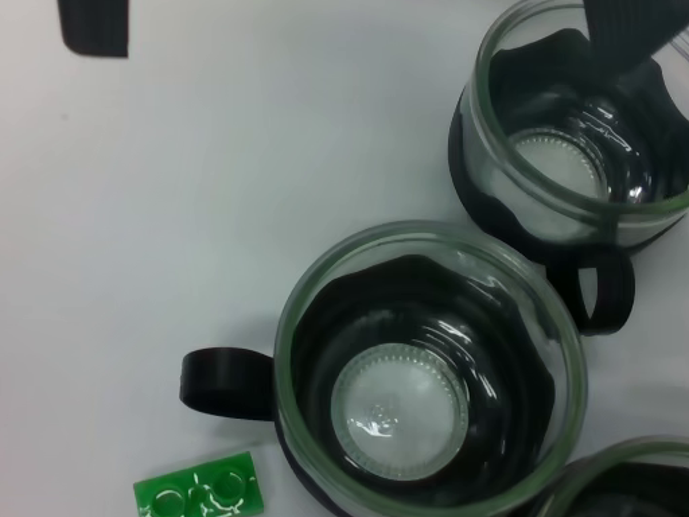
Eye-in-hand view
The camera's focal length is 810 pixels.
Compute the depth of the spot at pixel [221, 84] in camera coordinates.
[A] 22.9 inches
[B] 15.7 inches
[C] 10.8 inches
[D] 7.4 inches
C
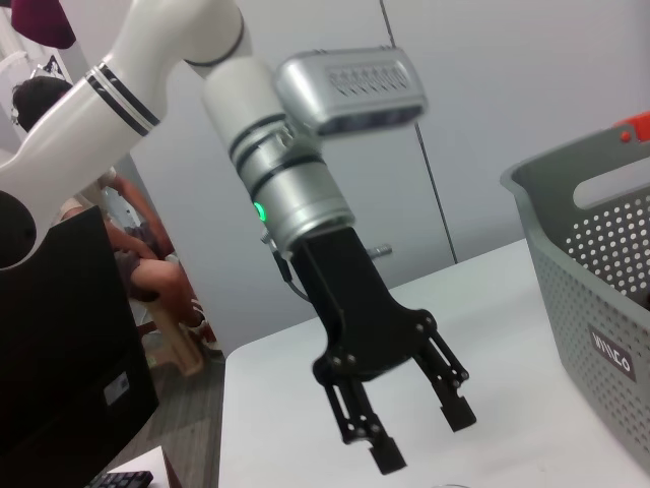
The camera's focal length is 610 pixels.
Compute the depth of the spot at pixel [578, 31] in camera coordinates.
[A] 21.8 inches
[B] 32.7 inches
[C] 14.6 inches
B
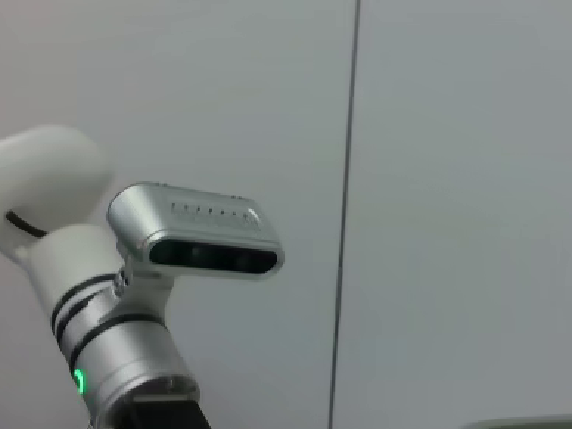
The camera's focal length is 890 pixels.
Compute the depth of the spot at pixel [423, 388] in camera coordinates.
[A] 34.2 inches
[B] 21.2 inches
A
